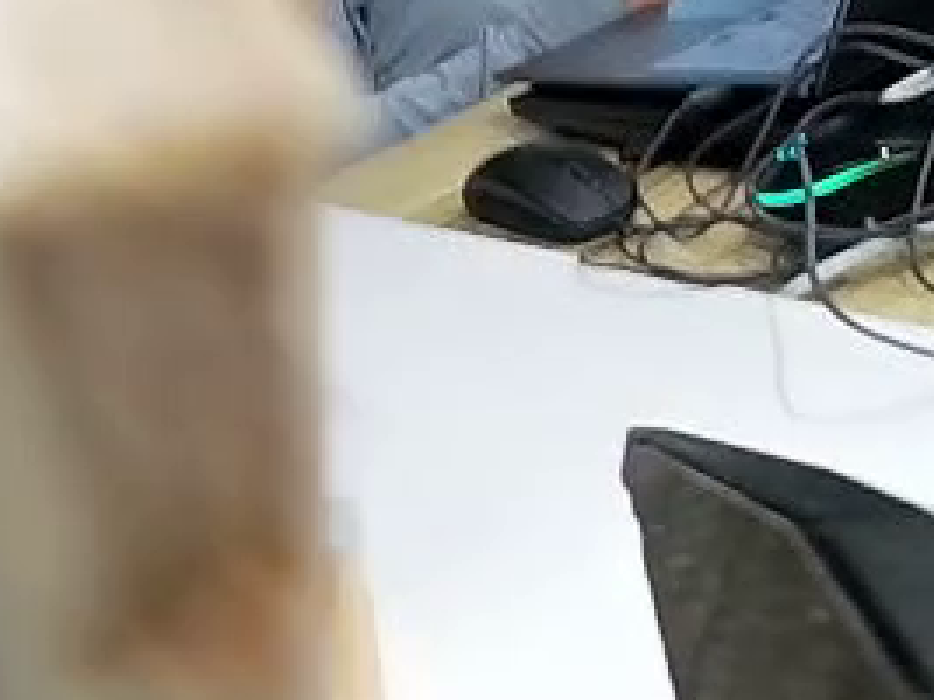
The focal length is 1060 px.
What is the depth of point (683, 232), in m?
0.52
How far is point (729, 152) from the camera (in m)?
0.57
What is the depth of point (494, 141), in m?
0.71
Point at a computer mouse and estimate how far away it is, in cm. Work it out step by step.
Position in the image: (547, 190)
Endpoints: (463, 194), (634, 194)
Size in the image = 634 - 463 = 171 px
Real size: about 9.6 cm
Distance = focal length * real size / size in the image = 1060 * 9.6 / 171 = 59.5 cm
